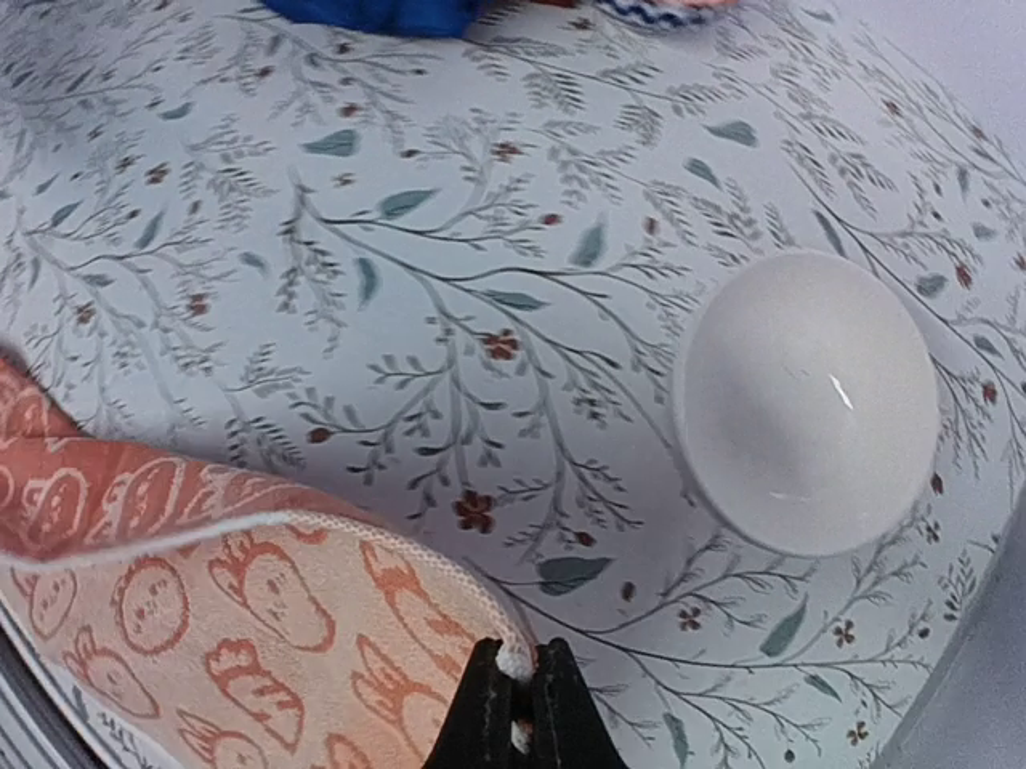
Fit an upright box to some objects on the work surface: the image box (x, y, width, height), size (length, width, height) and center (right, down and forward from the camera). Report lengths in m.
1. white bowl: [673, 252, 266, 304], [0.116, 0.111, 0.063], [0.113, 0.011, 0.208] m

